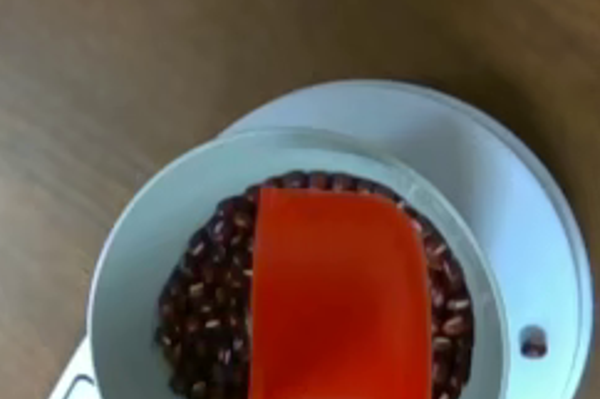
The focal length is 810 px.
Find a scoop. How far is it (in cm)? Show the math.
Pixel: (340, 313)
Edge pixels: (252, 366), (430, 377)
Span in pixels = sqrt((430 - 252)**2 + (377 - 366)**2) = 178 px
Physical span ~ 2.7 cm
Distance = focal length * physical span / span in pixels = 810 * 2.7 / 178 = 12.3 cm
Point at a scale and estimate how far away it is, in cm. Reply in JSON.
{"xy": [417, 125], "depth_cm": 24.8}
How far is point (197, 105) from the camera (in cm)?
31.1
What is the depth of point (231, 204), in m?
0.246
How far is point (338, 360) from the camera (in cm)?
11.9
